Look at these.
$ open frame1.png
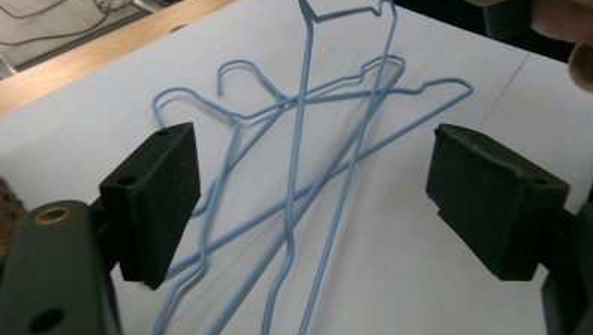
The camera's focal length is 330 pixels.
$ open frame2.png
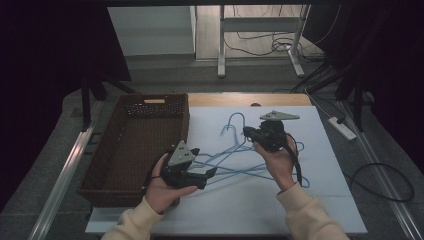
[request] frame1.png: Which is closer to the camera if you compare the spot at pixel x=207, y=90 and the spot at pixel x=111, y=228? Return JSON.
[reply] {"answer": "spot at pixel x=111, y=228"}
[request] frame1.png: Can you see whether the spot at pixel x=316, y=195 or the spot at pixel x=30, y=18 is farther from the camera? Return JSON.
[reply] {"answer": "spot at pixel x=30, y=18"}
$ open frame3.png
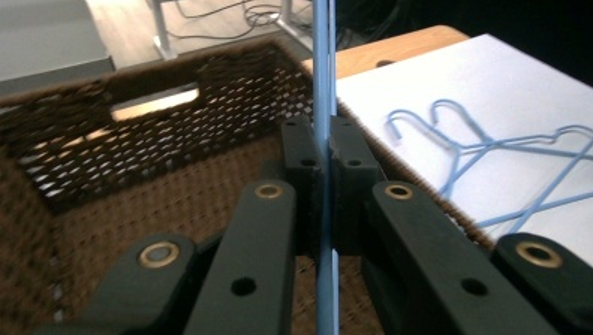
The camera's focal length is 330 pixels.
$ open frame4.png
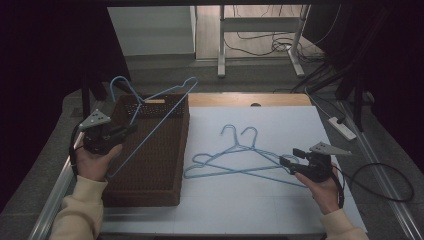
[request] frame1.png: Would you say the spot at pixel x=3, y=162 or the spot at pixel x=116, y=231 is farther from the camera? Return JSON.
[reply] {"answer": "spot at pixel x=3, y=162"}
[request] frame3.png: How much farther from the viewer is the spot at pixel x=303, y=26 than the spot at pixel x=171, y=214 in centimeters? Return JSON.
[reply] {"answer_cm": 172.7}
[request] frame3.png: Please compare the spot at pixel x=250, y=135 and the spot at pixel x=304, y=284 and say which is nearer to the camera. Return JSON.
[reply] {"answer": "spot at pixel x=304, y=284"}
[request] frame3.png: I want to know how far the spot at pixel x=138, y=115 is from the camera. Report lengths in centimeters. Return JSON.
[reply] {"answer_cm": 30.8}
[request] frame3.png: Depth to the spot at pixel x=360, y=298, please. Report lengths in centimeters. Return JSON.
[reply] {"answer_cm": 27.7}
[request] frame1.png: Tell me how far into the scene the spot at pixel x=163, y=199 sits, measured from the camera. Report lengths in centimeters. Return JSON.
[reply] {"answer_cm": 8.3}
